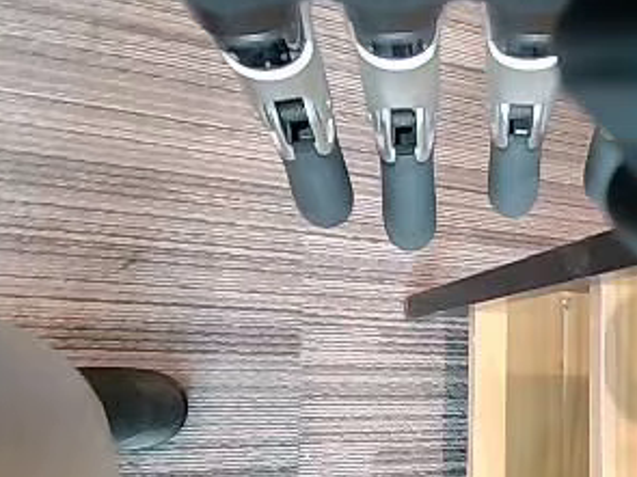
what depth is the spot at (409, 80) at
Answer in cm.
The spot at (409, 80) sits about 13.3 centimetres away.
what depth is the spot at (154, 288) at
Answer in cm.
The spot at (154, 288) sits about 55.8 centimetres away.
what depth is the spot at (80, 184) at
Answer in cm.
The spot at (80, 184) sits about 55.9 centimetres away.
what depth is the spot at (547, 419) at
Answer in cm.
The spot at (547, 419) sits about 50.1 centimetres away.
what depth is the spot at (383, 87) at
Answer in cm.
The spot at (383, 87) sits about 13.7 centimetres away.
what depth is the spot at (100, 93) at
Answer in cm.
The spot at (100, 93) sits about 57.4 centimetres away.
